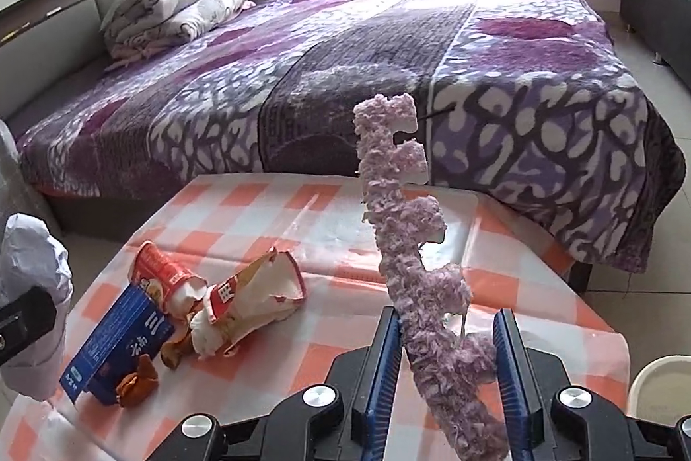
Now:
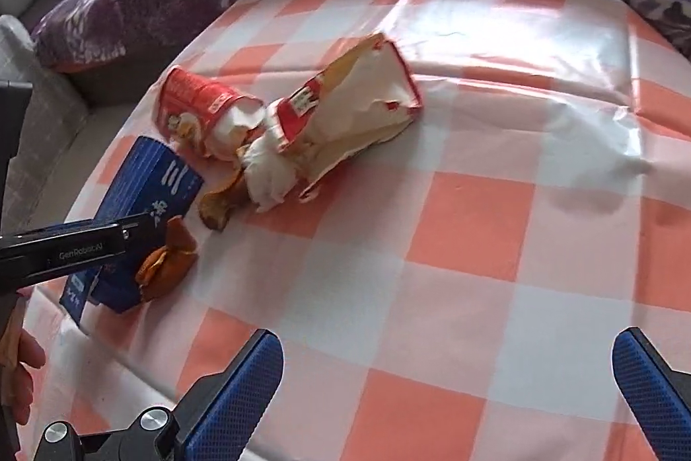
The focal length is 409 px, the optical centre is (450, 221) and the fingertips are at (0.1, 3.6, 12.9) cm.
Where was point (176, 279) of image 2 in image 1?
[142, 396]
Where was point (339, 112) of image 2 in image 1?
[248, 301]
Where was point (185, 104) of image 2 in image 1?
[153, 272]
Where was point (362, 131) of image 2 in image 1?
[264, 313]
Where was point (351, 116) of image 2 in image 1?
[253, 305]
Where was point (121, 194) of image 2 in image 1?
[112, 328]
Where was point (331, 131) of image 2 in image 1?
[244, 313]
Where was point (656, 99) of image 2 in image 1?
[480, 283]
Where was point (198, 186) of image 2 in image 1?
[170, 332]
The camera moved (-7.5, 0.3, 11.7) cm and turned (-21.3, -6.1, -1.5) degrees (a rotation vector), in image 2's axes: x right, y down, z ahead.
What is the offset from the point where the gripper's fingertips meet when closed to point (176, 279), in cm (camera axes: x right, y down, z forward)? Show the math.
In image 1: (142, 396)
Lens distortion: too large to triangulate
Depth ~ 21.6 cm
Right of the camera ~ -17.5 cm
Down from the camera ~ 3.7 cm
Offset = (right, down, depth) - fingertips = (-17.5, 3.7, 21.6) - (0.1, 3.6, 12.9) = (-17.6, 0.1, 8.7) cm
Would closing now pinch that exact spot? no
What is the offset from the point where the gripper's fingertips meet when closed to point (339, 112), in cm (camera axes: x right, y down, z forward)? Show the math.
In image 1: (248, 301)
Lens distortion: too large to triangulate
Depth ~ 20.8 cm
Right of the camera ~ -5.9 cm
Down from the camera ~ -5.9 cm
Offset = (right, down, depth) - fingertips = (-5.9, -5.9, 20.8) - (0.1, 3.6, 12.9) = (-6.0, -9.5, 7.9) cm
Would closing now pinch that exact spot? no
